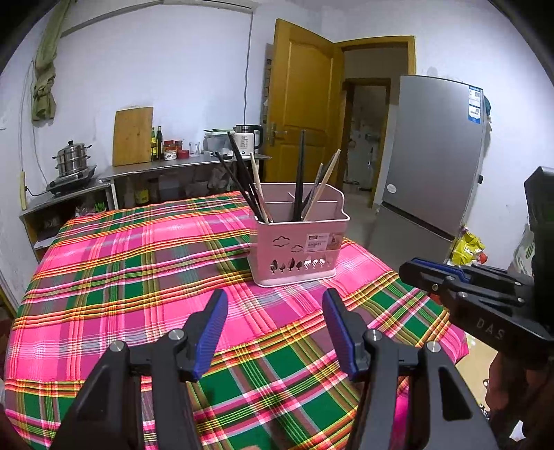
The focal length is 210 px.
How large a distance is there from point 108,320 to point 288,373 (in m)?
0.257

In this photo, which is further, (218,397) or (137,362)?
(218,397)

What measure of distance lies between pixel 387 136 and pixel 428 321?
2.929m

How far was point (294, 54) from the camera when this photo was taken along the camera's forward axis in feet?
4.060

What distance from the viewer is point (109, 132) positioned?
108.4cm

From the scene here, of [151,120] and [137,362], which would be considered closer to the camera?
[137,362]

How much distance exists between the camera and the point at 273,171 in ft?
5.455

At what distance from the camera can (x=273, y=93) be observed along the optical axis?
1344 mm

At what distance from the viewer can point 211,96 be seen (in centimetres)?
140.9

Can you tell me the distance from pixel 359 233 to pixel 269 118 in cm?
144.5

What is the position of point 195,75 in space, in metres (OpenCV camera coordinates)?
(-0.620, -1.293, 1.249)

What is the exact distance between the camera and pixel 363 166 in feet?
12.063

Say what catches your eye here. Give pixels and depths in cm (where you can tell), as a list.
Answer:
- steamer pot [73,159]
- plaid cloth [139,263]: 33.6 cm
- grey fridge [436,152]: 74.0 cm
- metal counter [164,163]: 120.4 cm
- pink utensil basket [298,249]: 31.5 cm

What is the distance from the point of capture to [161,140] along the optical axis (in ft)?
4.364

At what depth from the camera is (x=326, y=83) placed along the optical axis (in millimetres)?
1531

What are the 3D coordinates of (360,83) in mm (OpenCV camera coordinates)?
(1346, -2395, 2452)

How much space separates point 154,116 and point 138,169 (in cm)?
55.6

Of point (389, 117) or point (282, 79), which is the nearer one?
point (282, 79)
